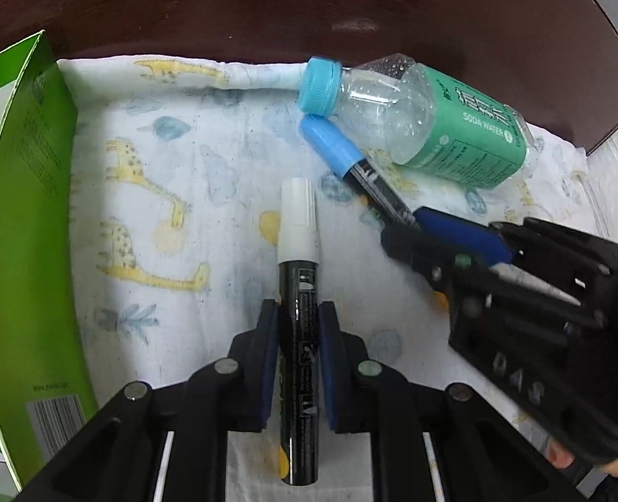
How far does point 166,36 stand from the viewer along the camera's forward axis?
0.11 metres

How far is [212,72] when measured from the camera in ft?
0.42

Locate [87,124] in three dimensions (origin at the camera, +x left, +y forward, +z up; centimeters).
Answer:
(13.4, 13.1, 7.5)

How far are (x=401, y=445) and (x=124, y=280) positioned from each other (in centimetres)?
12.3

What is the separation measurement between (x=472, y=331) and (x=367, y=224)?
7.7 centimetres

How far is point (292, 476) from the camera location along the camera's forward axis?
9.1cm

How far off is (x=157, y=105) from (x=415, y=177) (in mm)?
163

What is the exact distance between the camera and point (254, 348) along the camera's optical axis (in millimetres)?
90

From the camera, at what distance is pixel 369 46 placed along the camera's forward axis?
0.14 metres

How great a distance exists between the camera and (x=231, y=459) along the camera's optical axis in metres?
0.10

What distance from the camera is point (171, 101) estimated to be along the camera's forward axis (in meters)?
0.15

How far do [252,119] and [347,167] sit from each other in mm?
62

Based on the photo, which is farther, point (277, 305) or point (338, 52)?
point (338, 52)

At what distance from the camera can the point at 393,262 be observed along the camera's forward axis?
0.15 meters

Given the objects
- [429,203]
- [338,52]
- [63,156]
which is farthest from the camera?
[429,203]

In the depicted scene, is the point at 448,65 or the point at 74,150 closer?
the point at 74,150

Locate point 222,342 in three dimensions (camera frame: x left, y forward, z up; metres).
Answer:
(0.036, 0.118, -0.039)

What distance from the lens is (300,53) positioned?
14.1cm

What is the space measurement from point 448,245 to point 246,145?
112mm

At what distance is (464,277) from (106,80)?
0.645 ft

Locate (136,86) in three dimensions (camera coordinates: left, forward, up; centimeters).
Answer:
(9.5, 12.5, 8.9)

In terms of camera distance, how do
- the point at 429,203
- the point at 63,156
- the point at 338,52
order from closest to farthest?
the point at 63,156 → the point at 338,52 → the point at 429,203

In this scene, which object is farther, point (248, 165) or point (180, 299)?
point (248, 165)
